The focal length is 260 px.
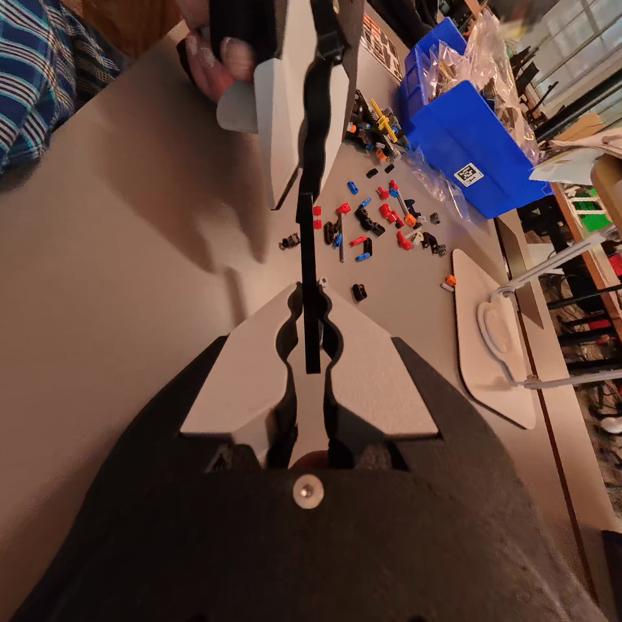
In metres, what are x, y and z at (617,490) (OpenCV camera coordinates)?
(3.054, 1.788, 2.602)

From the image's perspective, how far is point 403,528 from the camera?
0.04 meters

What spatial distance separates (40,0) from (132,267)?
0.441ft

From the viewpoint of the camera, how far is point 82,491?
10.4 centimetres

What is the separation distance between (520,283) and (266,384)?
43.9cm

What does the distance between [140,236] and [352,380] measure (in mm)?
146

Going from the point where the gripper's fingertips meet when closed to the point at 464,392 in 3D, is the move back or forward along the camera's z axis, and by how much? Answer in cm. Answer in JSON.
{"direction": "forward", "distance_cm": 12.9}

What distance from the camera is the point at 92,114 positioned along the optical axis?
0.513ft

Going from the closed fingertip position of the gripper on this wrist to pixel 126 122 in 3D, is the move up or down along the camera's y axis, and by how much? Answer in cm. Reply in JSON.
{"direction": "up", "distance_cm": 10.6}

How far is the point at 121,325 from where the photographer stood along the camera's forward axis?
13.0cm

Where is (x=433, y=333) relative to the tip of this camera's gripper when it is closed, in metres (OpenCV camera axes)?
(0.134, 0.040, 0.134)

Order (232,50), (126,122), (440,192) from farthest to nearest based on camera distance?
(440,192) → (126,122) → (232,50)

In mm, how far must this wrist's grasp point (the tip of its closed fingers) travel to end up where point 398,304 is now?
147

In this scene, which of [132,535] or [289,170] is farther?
[289,170]

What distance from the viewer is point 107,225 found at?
141mm

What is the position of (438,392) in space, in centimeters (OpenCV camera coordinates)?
(3.6, 2.3, 7.4)

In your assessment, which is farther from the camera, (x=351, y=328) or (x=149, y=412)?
(x=351, y=328)

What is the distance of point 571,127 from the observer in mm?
1828

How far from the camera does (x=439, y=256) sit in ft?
1.17

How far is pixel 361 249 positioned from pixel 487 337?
0.697ft

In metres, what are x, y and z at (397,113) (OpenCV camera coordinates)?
(0.148, -0.338, 0.447)

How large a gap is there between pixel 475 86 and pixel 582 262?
1.75 m

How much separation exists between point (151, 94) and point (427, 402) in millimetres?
255

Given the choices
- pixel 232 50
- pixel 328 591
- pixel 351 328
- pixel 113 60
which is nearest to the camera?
pixel 328 591

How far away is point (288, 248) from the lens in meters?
0.21

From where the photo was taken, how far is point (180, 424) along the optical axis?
0.07 meters
